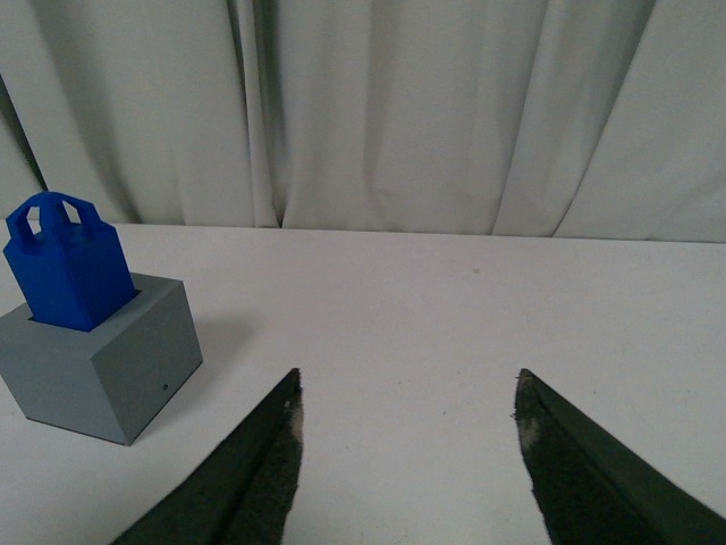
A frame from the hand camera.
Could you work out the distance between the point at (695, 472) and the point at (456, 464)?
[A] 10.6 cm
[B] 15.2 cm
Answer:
B
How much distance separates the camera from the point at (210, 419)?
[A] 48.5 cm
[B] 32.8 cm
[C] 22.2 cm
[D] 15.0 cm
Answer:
B
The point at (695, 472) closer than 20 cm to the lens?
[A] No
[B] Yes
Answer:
A
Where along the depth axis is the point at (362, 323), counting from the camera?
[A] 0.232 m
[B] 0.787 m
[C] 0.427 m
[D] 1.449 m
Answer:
C
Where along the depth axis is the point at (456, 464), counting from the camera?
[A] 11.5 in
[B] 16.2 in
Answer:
A
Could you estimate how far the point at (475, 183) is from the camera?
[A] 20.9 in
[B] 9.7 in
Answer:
A
